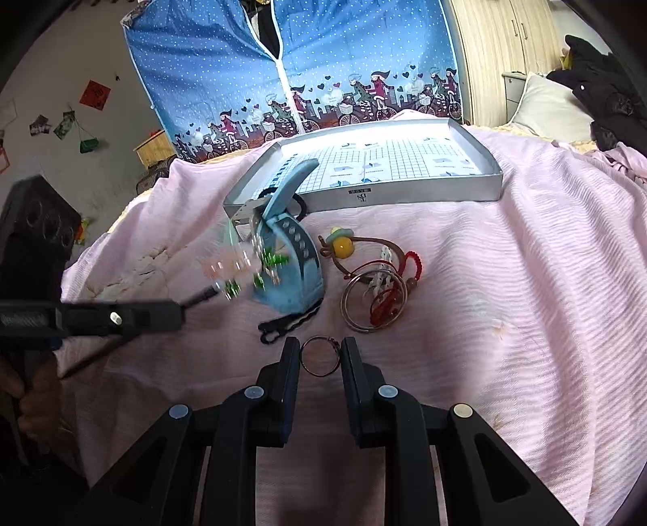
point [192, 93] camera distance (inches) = 34
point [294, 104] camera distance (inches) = 35
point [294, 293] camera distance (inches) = 6
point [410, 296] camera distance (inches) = 6
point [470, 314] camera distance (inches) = 5
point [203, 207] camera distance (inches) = 15
